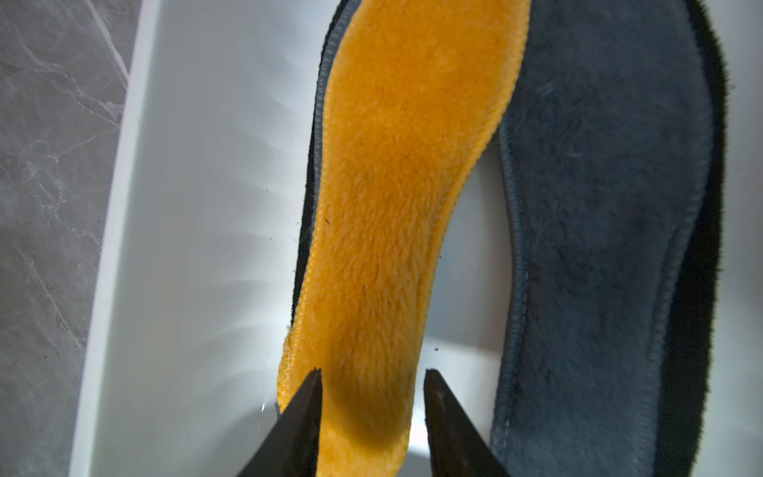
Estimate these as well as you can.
the fuzzy orange insole located at 427,60 left or right of hand: Right
approach-axis distance from fingertips to the fuzzy orange insole located at 427,60: 2in
the fuzzy orange insole located at 427,60 above/below tool axis (wrist cam): 4in up
